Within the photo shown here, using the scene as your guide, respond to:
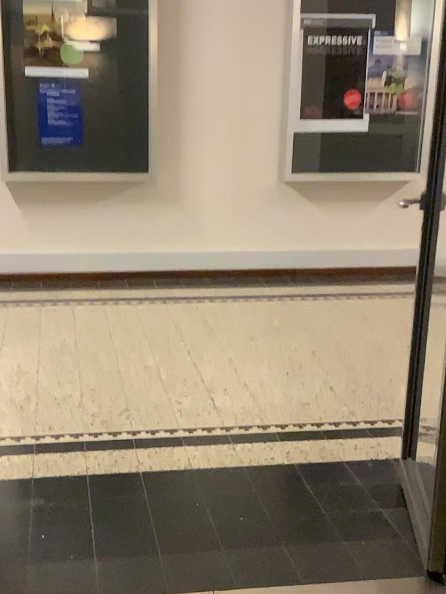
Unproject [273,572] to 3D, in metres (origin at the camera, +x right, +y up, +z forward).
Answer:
(0.15, -0.83, 2.57)

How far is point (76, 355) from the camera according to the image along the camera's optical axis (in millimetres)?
4483

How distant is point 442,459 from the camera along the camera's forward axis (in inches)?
99.1

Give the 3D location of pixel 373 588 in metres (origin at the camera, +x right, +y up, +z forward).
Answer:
(0.44, -0.85, 2.49)

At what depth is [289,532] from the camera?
111 inches

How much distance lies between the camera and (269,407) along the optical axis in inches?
152

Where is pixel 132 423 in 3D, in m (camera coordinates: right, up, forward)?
(-0.38, -0.54, 3.62)

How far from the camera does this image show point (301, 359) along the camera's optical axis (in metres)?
4.50

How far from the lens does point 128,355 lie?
449cm

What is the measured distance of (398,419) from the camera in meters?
3.74

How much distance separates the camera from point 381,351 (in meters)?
4.65

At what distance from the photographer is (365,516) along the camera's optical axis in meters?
2.95
